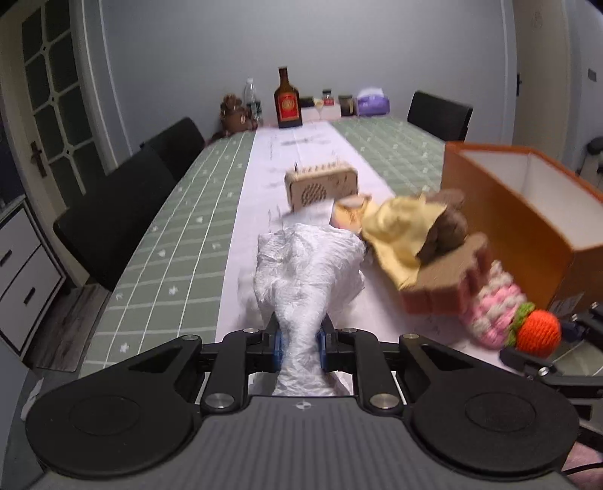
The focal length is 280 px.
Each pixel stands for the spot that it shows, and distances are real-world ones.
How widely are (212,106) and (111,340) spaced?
1.101 meters

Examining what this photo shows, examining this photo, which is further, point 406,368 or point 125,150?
point 125,150

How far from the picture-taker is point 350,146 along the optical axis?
763 mm

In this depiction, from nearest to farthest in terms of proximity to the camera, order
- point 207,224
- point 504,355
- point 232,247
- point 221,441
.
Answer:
point 221,441 < point 504,355 < point 232,247 < point 207,224

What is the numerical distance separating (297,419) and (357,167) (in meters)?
0.630

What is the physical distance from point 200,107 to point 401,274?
3.875 feet

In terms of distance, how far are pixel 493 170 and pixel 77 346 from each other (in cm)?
191.9

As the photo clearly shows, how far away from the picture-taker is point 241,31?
89.3cm

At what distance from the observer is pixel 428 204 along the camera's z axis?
282mm

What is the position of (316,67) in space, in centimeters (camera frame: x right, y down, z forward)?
(5.8, -79.3, 102.8)

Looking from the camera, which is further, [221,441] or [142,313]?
[142,313]

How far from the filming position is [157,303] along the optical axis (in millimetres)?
343

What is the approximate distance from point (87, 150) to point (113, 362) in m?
1.514

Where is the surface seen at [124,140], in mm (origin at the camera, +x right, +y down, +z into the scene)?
(-873, -543, 1101)

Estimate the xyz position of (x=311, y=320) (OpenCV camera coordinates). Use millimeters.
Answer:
(4, 31, 124)

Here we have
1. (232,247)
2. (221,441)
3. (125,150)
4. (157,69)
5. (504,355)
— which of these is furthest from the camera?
(125,150)

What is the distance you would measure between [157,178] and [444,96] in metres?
1.329

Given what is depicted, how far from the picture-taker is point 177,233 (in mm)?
482

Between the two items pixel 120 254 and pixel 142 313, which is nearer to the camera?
pixel 142 313

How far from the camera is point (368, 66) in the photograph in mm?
1038

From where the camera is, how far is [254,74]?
3.353 ft

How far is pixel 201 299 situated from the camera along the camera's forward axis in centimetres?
34.4

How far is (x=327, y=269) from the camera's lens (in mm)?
147
